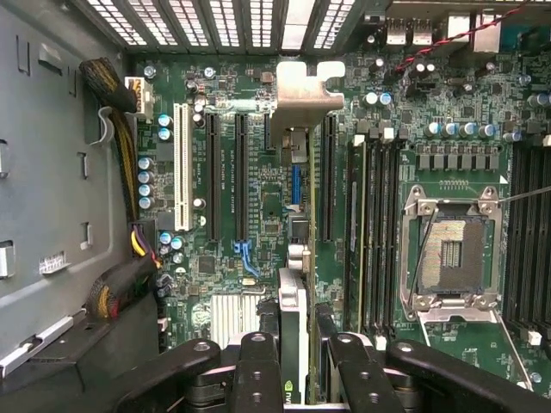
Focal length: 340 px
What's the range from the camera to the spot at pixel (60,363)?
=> The depth is 0.132 metres.
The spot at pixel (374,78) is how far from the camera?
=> Depth: 0.242 metres.
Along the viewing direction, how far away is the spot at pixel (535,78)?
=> I'd say 0.247 metres.
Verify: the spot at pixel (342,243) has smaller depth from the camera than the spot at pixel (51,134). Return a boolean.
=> false
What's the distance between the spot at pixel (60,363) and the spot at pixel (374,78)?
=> Estimated: 0.246 metres.
